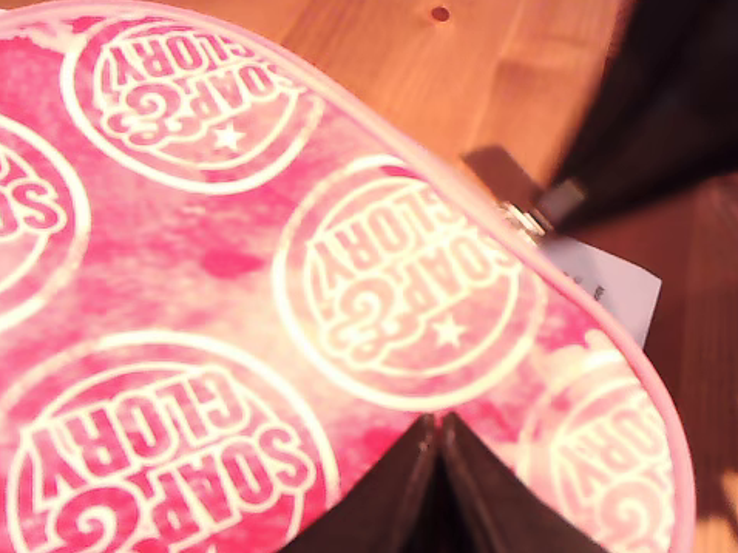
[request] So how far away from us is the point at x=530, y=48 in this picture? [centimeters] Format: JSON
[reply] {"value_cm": 31.5}
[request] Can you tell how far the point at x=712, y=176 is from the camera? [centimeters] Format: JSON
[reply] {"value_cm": 14.9}
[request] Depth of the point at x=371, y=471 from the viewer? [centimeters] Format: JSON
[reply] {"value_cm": 10.7}
